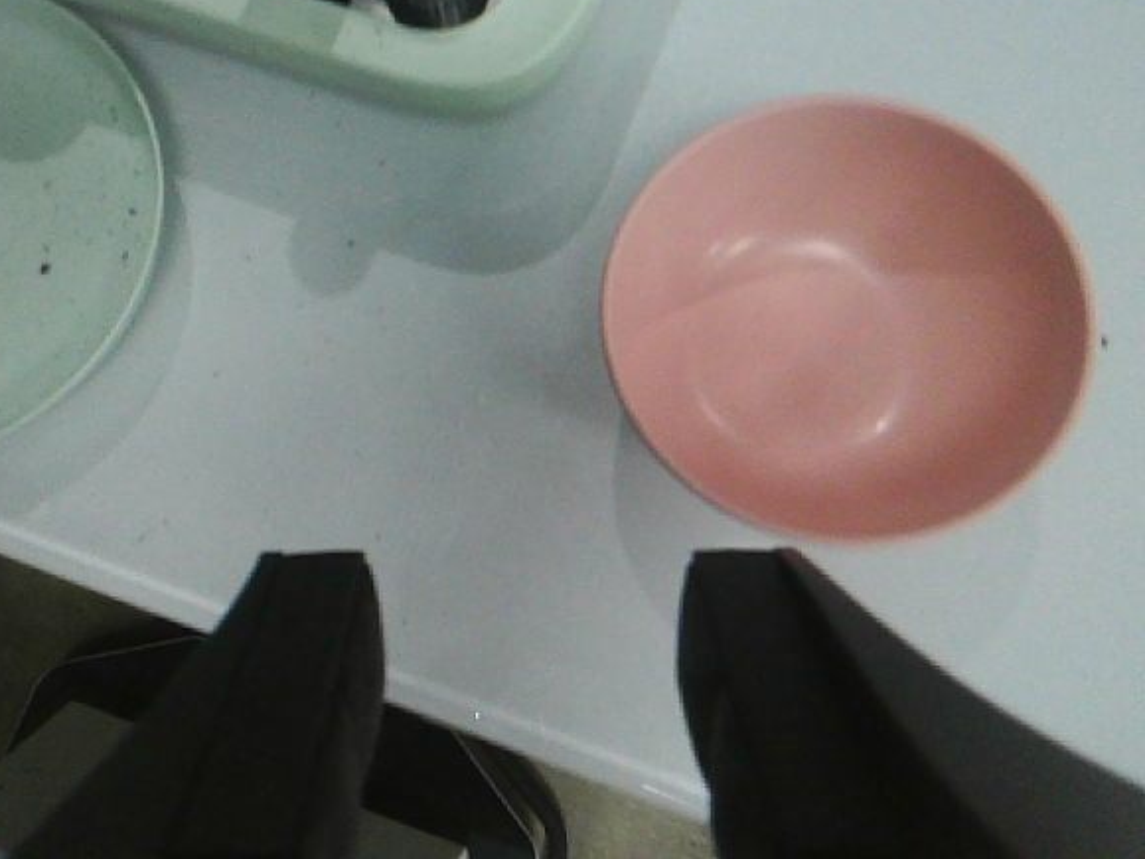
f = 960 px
Query: Could you estimate how far the pink bowl at (849,305) is from the camera?
[A] 40.1in [B] 12.3in [C] 22.2in
Result: B
Query: How far is the pale green plate at (20,139) from me, looking through this camera?
[A] 4.0in [B] 2.2in [C] 7.5in [D] 13.8in
Result: D
Query: Do you know how wide the pink bowl at (849,305) is?
[A] 10.8in [B] 5.1in
Result: B
